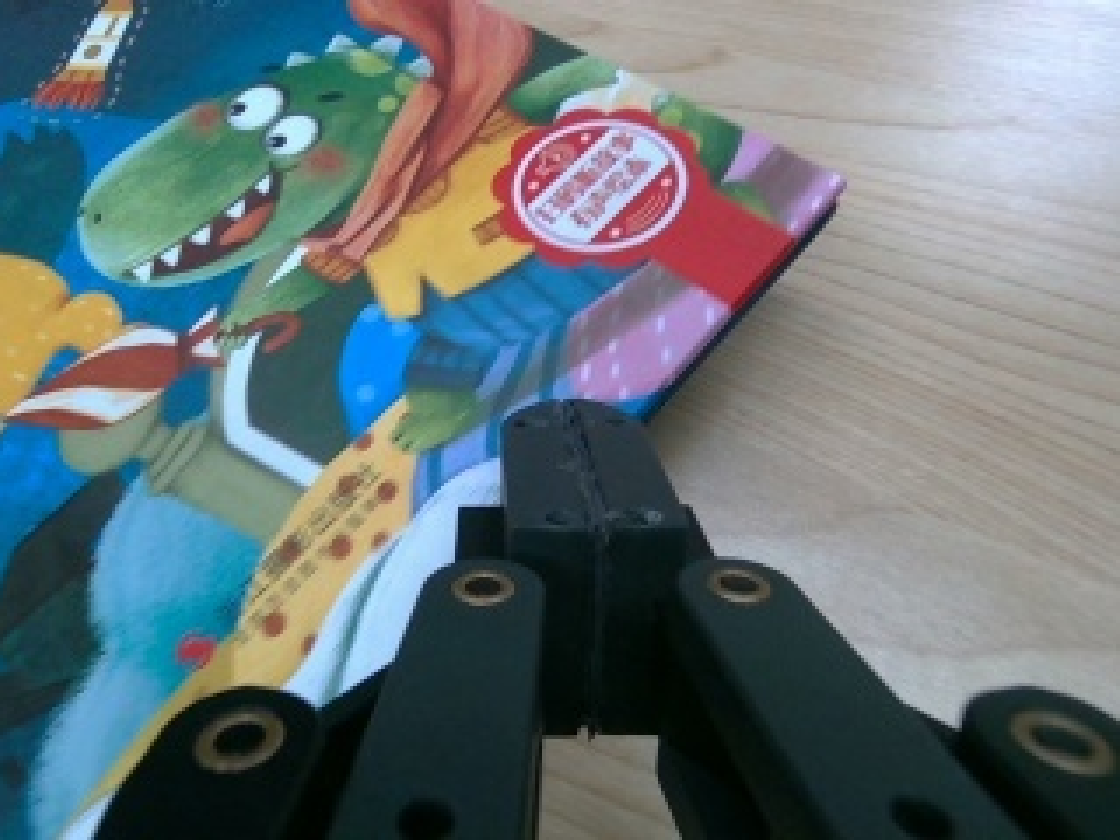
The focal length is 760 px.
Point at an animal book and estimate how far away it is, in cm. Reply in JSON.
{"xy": [197, 246], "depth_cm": 15.0}
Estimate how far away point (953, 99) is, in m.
0.168
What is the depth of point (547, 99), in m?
0.160
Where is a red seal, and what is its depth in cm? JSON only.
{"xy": [610, 197], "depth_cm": 13.9}
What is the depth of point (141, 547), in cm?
10.9
